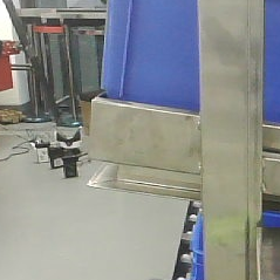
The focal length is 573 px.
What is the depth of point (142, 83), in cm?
68.1
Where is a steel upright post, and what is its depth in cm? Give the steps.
Location: (231, 108)
Edge pixels: (200, 127), (261, 127)
Size in pixels = 261 − 200 = 61 px
Real size ≈ 6.3 cm
Distance from the camera = focal length × real size / size in pixels = 573 × 6.3 / 61 = 59.2 cm
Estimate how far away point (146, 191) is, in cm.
68.3
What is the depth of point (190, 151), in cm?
64.7
